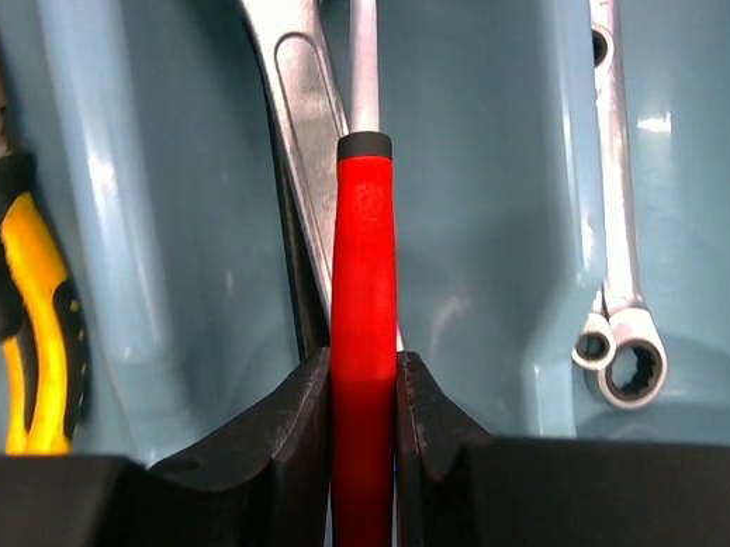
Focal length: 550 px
Q: Measure how far point x=128, y=85 and the red-handled wrench @ x=362, y=377 are from each other.
Options: 8.4 cm | 11.9 cm
A: 8.4 cm
Q: Looking at this photo, what's the depth of the silver wrench @ x=290, y=80?
Options: 10.0 cm | 3.5 cm | 5.9 cm | 16.8 cm
A: 16.8 cm
Q: I want to know how far the red-handled wrench @ x=362, y=377 is from the camera.
Options: 30.9 cm | 19.7 cm | 12.5 cm
A: 12.5 cm
Q: Is point x=78, y=241 in front of point x=78, y=66, as seen from the camera?
Options: Yes | No
A: No
Q: How far does point x=68, y=362 lie from the point of view of this shot?
Options: 16.6 cm | 8.7 cm
A: 16.6 cm
Q: What's the camera's distance to point x=431, y=38?
Options: 19.3 cm | 10.5 cm
A: 19.3 cm
Q: Between point x=128, y=85 and point x=197, y=0, which is nearer the lens?
Options: point x=128, y=85 | point x=197, y=0
A: point x=128, y=85
Q: depth of point x=18, y=41
Options: 32.6 cm | 16.8 cm
A: 16.8 cm
